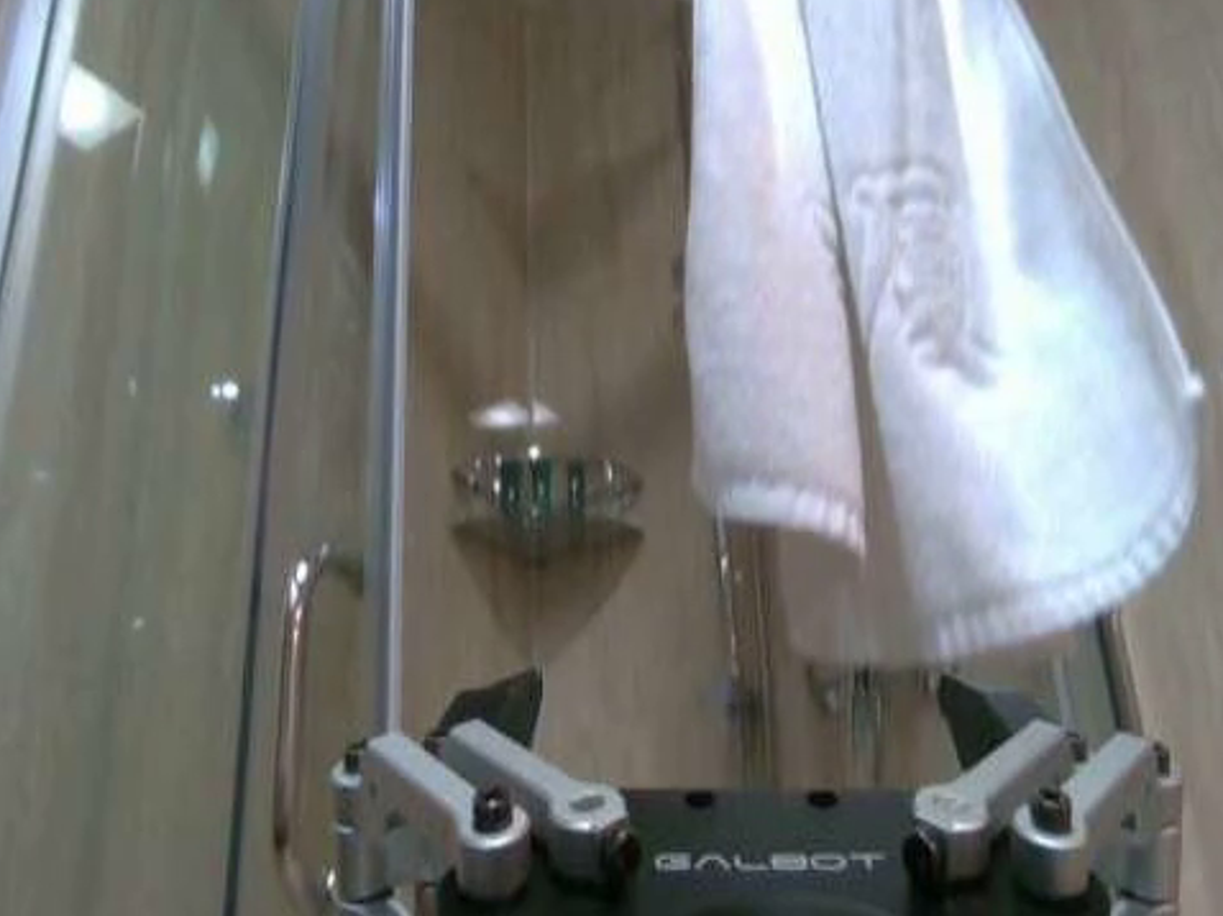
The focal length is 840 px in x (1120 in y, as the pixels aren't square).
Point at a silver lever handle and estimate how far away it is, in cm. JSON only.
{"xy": [308, 889], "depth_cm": 42.4}
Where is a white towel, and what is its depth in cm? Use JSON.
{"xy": [909, 231], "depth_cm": 46.8}
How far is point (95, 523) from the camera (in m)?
0.633
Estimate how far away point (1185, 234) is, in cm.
106.2
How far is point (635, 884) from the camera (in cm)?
12.2
